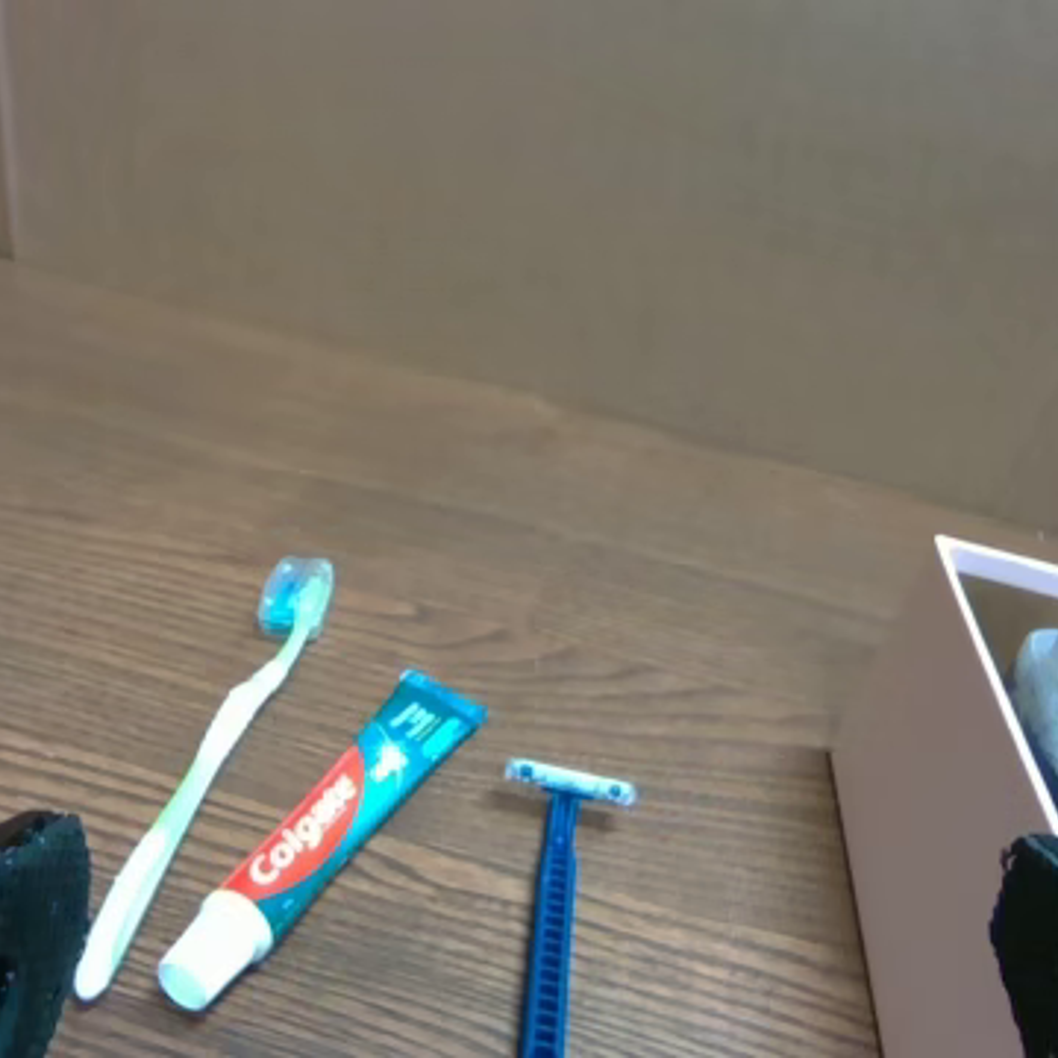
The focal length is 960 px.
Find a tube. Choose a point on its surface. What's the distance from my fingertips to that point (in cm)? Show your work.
Where the fingertips would meet: at (526, 870), depth ≈ 9.5 cm
Tube: at (427, 718), depth ≈ 33.8 cm
Forward = object depth - fingertip depth = 33.8 - 9.5 = 24.3 cm
Right of the fingertips ≈ -3.7 cm
Down from the fingertips ≈ 3.2 cm
Straight-line distance = sqrt(forward^2 + right^2 + down^2) = sqrt(24.3^2 + (-3.7)^2 + 3.2^2) = 24.8 cm
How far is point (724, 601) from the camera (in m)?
0.461
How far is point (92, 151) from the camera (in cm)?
58.9
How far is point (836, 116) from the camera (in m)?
0.513
